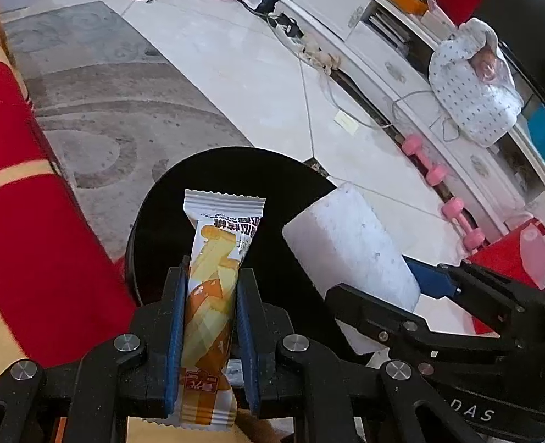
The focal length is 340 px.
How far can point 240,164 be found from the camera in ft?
0.899

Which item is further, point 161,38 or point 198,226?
point 161,38

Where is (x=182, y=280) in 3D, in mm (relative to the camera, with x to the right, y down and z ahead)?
(-29, 20, 108)

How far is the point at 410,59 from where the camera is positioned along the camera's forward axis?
128.0 cm

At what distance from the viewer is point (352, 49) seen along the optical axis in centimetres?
138.8

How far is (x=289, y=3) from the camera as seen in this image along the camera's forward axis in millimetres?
1429

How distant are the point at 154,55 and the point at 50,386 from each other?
1.175 metres

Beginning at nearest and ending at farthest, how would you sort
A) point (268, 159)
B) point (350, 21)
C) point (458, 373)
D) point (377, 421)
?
point (377, 421)
point (458, 373)
point (268, 159)
point (350, 21)

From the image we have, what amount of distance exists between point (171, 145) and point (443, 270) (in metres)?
0.783

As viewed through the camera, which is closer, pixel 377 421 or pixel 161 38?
pixel 377 421

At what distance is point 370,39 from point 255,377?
5.109 feet

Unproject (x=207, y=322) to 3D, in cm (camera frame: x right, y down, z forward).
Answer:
(-2.0, 3.3, 10.4)

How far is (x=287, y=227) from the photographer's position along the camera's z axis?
177mm

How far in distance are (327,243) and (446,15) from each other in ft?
4.684

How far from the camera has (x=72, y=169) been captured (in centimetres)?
67.7

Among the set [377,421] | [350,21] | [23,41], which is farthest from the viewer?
[350,21]

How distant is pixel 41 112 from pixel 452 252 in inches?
58.31

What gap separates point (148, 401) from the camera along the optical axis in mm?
64

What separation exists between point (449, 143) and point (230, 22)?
1118 mm

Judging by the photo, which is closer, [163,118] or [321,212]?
[321,212]

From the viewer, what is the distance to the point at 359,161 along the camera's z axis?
1.203 meters

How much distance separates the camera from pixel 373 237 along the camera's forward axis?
186mm

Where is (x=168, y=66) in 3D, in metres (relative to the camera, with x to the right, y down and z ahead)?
(-0.332, -0.517, 1.007)
